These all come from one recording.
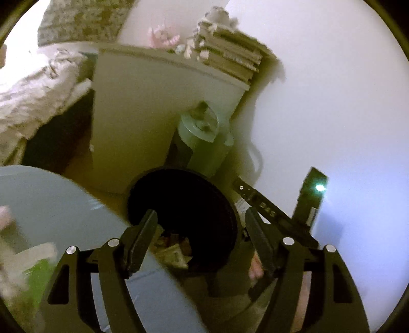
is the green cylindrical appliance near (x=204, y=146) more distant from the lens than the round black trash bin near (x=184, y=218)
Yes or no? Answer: No.
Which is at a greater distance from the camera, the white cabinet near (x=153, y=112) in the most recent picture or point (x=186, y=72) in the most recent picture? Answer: The white cabinet near (x=153, y=112) in the most recent picture.
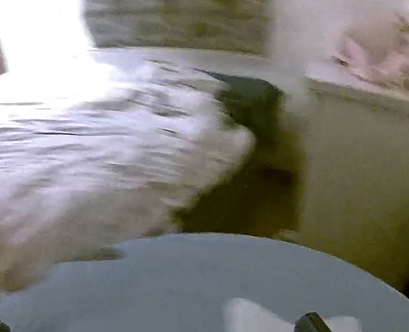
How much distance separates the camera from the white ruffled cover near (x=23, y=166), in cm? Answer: 85.9 cm.
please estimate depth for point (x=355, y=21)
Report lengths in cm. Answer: 162.4 cm.
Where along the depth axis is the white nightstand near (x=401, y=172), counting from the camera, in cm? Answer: 75.9 cm.
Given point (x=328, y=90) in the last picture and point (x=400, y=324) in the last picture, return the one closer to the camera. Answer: Point (x=400, y=324) in the last picture.
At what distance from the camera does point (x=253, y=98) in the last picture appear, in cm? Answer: 168.7 cm.
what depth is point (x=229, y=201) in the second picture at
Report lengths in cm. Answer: 127.0 cm.
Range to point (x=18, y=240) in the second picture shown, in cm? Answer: 58.3 cm.
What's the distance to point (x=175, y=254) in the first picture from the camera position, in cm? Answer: 43.6 cm.
